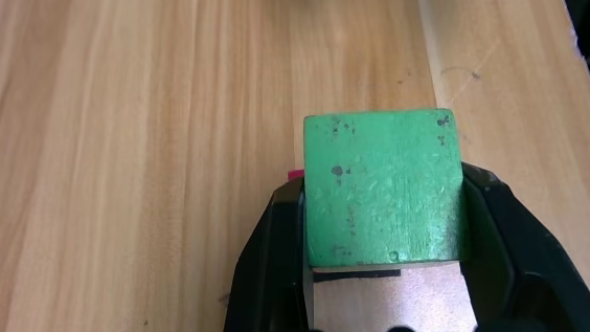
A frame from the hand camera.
the speckled green block at <383, 171> span across (cm):
4
